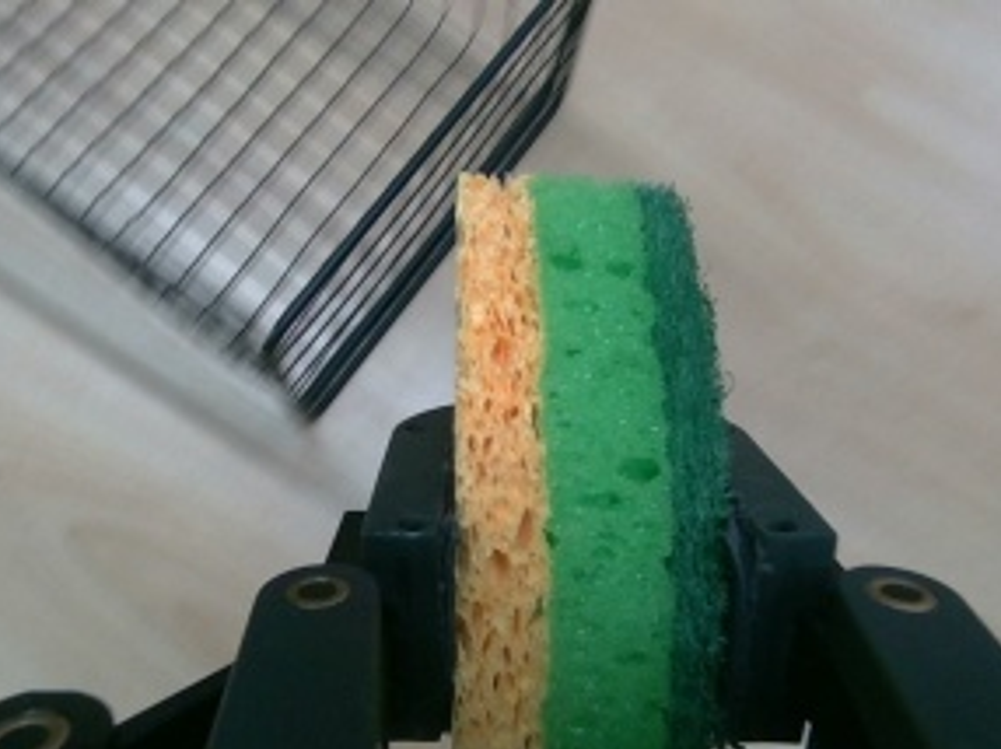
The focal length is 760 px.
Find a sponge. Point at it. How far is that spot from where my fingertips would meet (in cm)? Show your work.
Where the fingertips would meet: pixel (556, 463), depth ≈ 11.2 cm
Sponge: pixel (593, 449), depth ≈ 7.6 cm
Ahead = object depth − fingertip depth = 7.6 − 11.2 = -3.6 cm
Right of the fingertips ≈ 0.1 cm
Down from the fingertips ≈ -0.3 cm
Distance = √(ahead² + right² + down²) = √((-3.6)² + 0.1² + (-0.3)²) = 3.6 cm
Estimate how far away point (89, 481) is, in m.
0.217
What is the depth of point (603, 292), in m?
0.082
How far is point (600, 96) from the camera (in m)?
0.261
